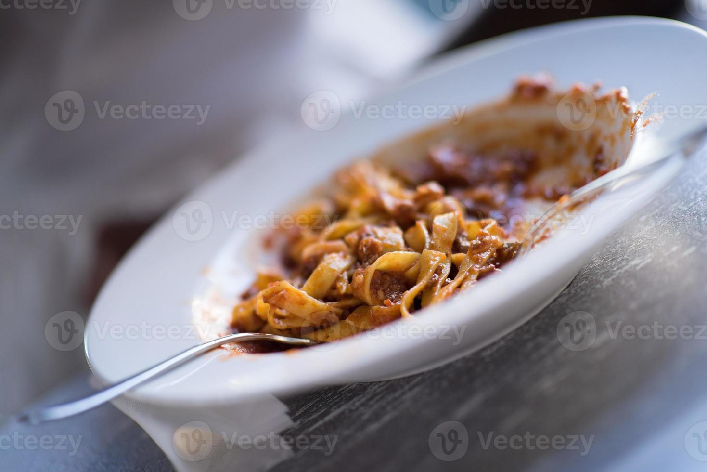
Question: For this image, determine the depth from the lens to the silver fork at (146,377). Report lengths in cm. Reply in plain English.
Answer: Its depth is about 30.2cm.

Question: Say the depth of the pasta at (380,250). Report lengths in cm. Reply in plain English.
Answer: Estimated at 36.0cm.

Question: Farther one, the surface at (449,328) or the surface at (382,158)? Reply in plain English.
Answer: It would be the surface at (382,158).

